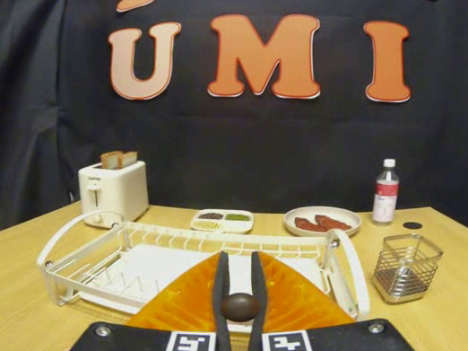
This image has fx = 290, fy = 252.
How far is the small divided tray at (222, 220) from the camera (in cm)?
72.3
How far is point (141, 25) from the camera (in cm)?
97.2
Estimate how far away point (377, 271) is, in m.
0.38
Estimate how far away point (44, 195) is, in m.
0.89
